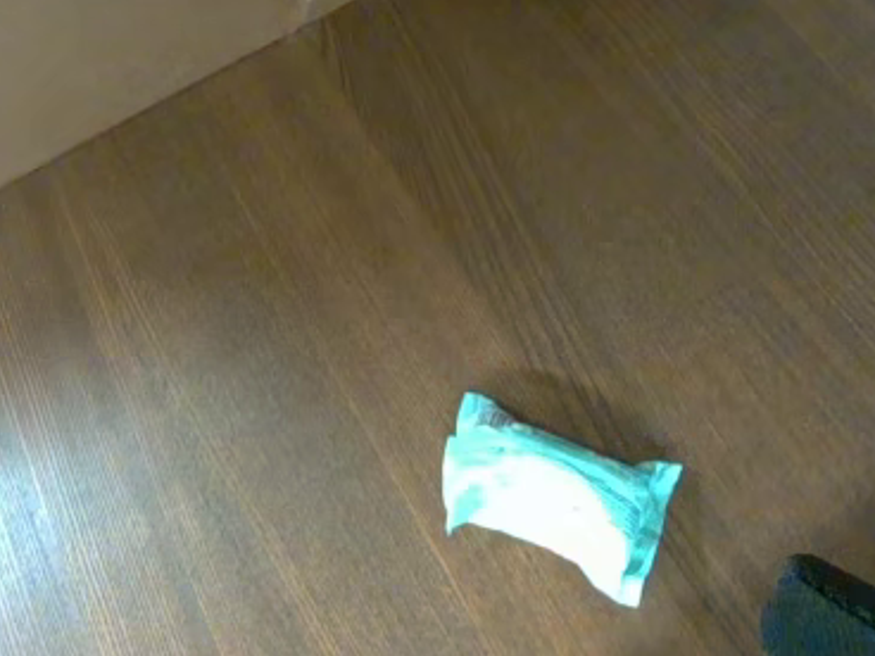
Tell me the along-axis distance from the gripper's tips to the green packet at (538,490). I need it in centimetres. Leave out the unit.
24.2
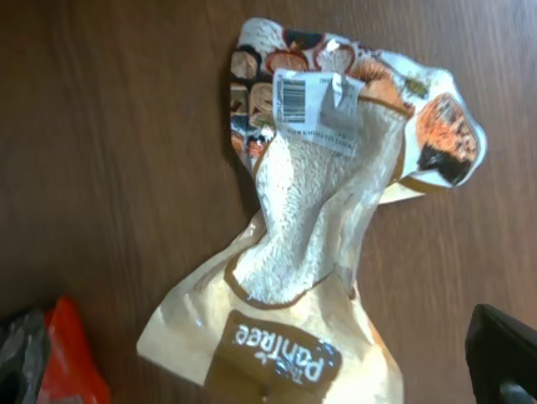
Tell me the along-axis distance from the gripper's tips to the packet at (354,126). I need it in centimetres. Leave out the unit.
11.4
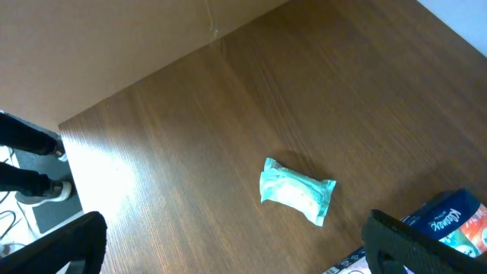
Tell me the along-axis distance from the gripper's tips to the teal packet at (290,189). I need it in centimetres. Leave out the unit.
24.4
